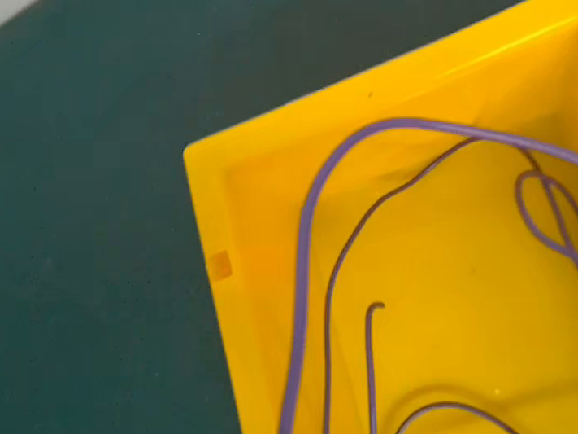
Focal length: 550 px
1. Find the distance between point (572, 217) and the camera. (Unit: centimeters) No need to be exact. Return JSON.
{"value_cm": 19}
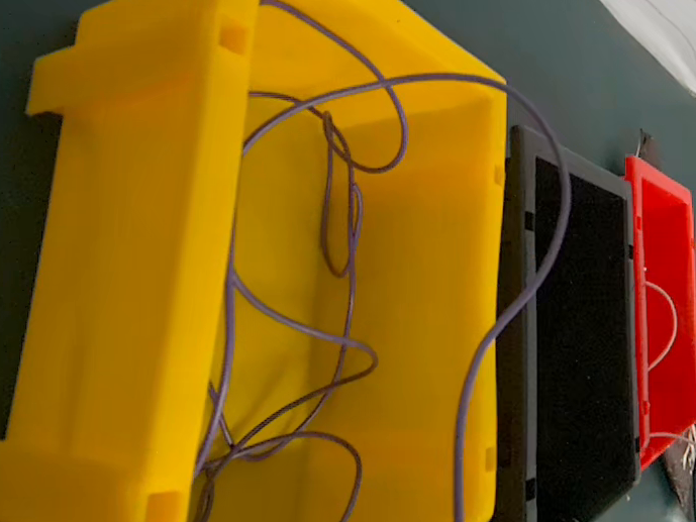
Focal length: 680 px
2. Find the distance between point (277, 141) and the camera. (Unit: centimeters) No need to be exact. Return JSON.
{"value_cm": 26}
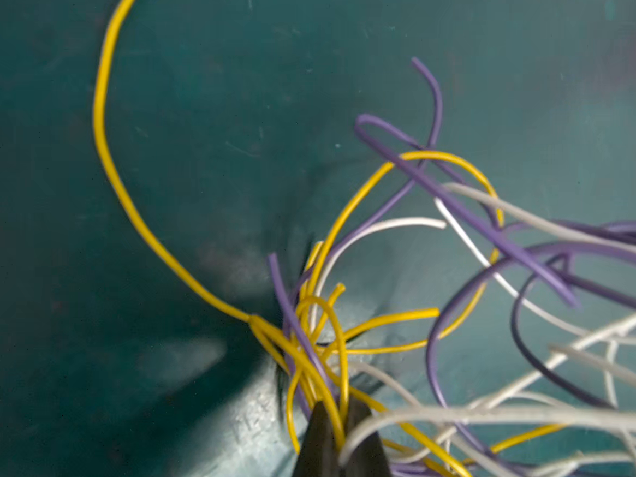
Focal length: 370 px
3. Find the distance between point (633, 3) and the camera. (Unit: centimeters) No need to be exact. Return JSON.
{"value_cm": 20}
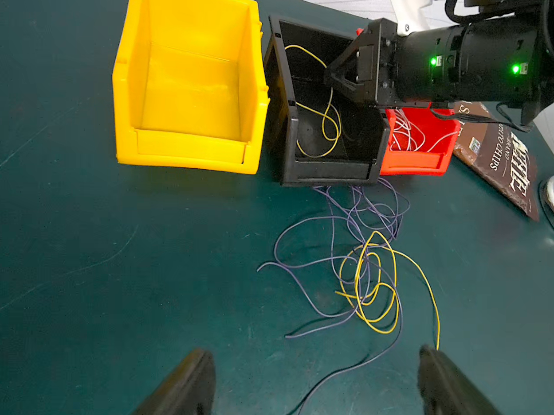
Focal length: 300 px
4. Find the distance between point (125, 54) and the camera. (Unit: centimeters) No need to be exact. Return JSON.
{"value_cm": 25}
